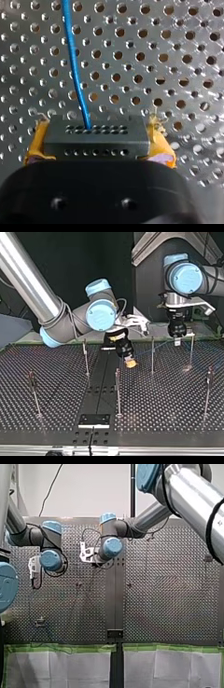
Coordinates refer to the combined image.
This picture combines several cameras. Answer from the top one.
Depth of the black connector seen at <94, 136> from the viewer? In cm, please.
About 11 centimeters
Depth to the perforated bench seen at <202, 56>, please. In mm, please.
About 247 millimeters
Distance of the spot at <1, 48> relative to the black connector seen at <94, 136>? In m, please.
About 0.20 meters
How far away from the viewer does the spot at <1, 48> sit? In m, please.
About 0.27 meters
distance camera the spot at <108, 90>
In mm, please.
About 261 millimeters
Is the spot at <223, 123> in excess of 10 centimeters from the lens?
Yes
